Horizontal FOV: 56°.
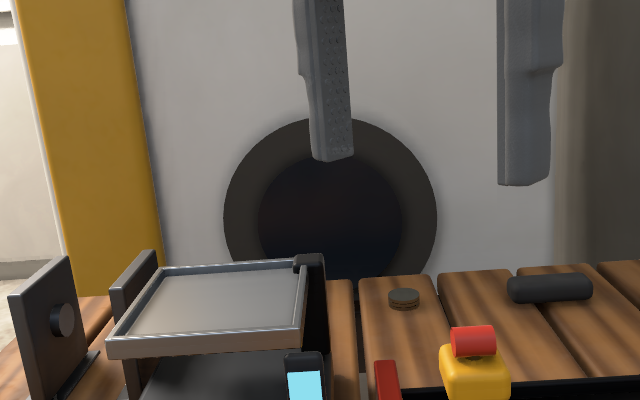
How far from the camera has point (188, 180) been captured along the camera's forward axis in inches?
40.84

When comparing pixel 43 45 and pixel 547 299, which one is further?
pixel 43 45

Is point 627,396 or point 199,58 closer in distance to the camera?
point 627,396

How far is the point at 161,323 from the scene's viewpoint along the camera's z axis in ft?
1.62

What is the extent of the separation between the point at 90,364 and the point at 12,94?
2.69m

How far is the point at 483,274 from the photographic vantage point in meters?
0.84

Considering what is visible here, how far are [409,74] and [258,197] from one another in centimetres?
31.9

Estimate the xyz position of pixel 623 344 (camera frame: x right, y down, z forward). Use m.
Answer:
(0.321, 0.153, 0.639)

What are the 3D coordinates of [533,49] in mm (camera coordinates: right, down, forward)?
(64, -45, 181)

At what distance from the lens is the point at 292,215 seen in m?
1.00

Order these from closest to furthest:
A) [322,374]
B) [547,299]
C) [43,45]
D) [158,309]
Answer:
[322,374]
[158,309]
[547,299]
[43,45]

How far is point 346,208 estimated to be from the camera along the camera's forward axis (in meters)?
0.99

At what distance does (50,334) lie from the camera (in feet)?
2.07

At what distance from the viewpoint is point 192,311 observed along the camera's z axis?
0.51m

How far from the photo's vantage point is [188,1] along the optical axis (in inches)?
37.75

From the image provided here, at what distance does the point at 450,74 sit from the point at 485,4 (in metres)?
0.12

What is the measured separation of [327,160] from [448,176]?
79.4 centimetres

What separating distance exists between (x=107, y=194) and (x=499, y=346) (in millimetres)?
677

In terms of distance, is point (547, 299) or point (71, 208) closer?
point (547, 299)

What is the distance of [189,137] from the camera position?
101.7 centimetres

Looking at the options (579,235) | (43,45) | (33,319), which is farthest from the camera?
(579,235)

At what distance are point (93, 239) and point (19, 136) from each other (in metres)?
2.32

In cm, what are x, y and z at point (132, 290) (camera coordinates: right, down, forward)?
(-18.6, 9.0, 59.9)
